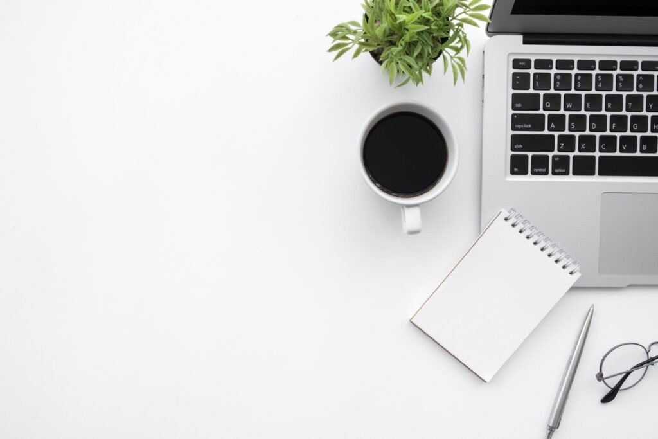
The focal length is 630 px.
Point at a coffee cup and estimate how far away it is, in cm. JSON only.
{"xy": [408, 157], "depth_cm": 55.7}
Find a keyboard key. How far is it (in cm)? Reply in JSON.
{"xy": [533, 143], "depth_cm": 57.0}
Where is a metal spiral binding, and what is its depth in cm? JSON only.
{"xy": [543, 242], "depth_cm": 57.2}
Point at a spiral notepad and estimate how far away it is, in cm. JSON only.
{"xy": [497, 294], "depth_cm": 58.0}
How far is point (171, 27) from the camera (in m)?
0.600
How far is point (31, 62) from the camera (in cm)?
60.7
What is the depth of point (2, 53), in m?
0.608
